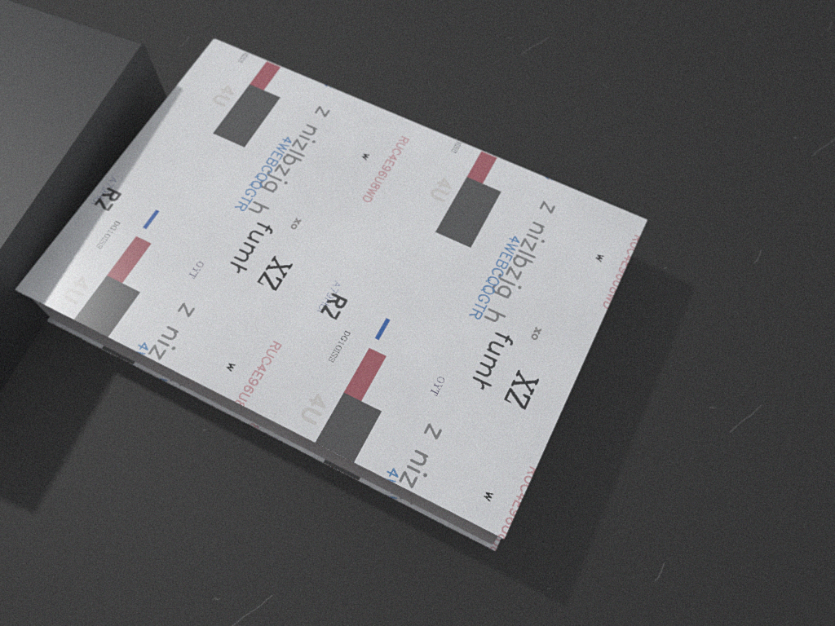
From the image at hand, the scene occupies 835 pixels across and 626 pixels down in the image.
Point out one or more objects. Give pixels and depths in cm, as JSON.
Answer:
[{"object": "book", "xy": [344, 284], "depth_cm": 32.5}]

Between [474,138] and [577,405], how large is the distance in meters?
0.143

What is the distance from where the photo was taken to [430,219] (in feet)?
1.107

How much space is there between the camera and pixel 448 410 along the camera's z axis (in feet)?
0.995

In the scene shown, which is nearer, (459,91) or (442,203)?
(442,203)

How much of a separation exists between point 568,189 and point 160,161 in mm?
177

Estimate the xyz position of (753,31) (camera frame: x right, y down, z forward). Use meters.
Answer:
(0.178, -0.149, 0.424)

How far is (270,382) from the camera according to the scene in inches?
12.09

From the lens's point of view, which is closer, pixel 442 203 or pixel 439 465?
pixel 439 465

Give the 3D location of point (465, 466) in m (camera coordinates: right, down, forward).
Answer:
(0.018, 0.057, 0.295)

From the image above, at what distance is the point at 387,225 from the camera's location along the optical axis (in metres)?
0.336

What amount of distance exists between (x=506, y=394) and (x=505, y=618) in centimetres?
8.5

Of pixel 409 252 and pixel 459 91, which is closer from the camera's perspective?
pixel 409 252

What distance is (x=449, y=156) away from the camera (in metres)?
0.350

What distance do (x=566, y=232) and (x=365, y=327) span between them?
0.094m

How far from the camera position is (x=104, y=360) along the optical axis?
344 millimetres

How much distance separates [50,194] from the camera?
1.062 ft

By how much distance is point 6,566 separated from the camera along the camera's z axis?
0.310 metres
